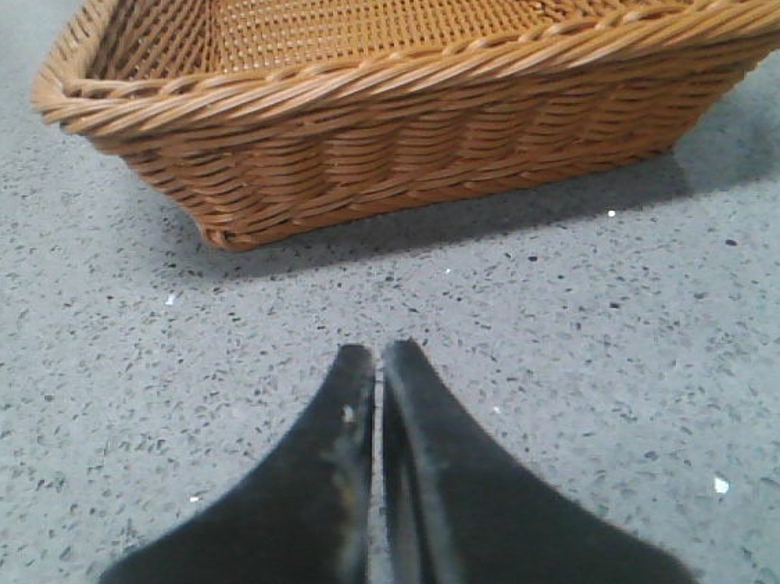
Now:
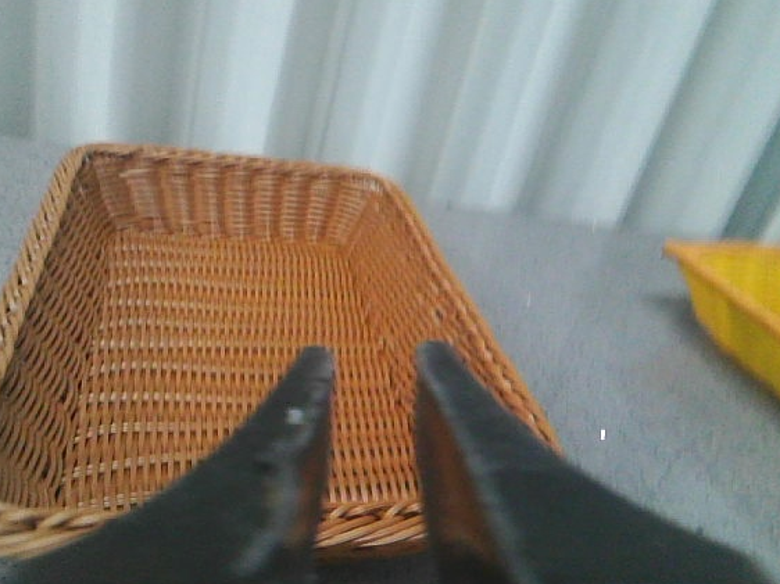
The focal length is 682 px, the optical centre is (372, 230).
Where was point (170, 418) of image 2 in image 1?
hidden
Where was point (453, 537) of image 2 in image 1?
on the gripper
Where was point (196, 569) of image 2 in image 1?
on the gripper
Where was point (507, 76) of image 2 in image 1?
out of view
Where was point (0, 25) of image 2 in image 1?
out of view
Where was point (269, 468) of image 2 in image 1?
on the gripper
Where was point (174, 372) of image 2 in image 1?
hidden
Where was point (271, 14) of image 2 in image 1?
out of view
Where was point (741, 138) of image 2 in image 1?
out of view
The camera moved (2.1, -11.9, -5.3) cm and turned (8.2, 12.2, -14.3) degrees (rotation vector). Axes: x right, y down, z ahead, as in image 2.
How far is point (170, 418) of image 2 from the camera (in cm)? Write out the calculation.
Same point in image 1: hidden, so can't triangulate
Depth by eye ≈ 34.1 cm
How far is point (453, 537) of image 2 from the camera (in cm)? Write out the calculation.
Same point in image 1: it moves with the camera, so can't triangulate
Depth by eye ≈ 9.0 cm
